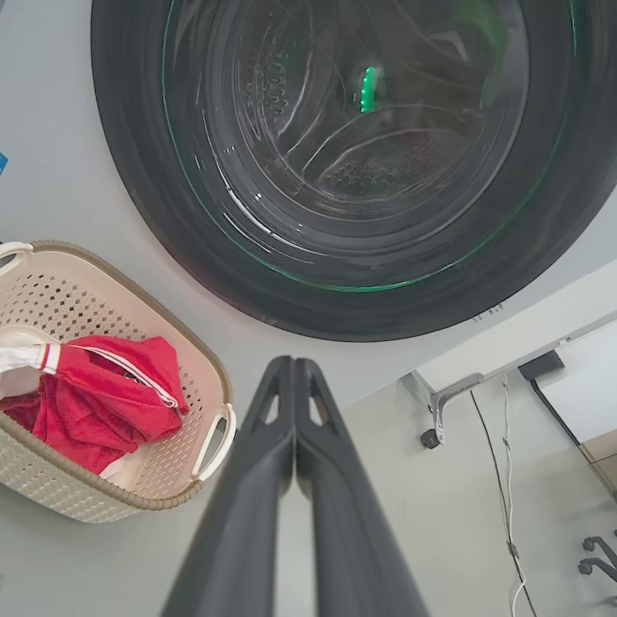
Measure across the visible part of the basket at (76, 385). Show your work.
Actual span ≈ 22.9 cm
Edge pixels: (4, 483), (144, 293)
Span in pixels = √((144 - 4)² + (483 - 293)²) = 236 px
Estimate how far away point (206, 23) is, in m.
0.368
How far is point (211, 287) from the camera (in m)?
0.473
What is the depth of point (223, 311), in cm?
52.3
